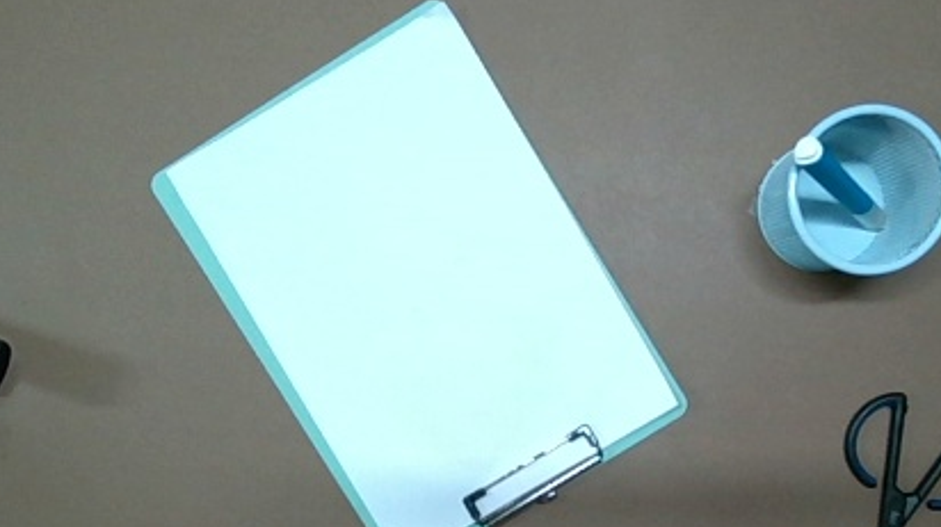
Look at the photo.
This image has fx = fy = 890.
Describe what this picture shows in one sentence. A clipboard holding blank paper lies on a brown surface, with a mesh cup containing a marker and a pair of scissors off to the right.
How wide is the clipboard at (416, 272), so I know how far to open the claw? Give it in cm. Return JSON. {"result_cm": 22.0}
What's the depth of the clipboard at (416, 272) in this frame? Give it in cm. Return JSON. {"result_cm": 56.7}
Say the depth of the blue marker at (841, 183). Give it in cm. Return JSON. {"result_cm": 49.7}
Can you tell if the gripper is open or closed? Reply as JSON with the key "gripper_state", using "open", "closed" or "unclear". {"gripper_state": "unclear"}
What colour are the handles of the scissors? The scissors' handles are black.
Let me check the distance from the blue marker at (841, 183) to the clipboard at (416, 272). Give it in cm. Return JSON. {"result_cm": 26.5}
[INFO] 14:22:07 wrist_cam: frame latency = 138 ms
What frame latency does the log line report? The log line reports a frame latency of 138 ms.
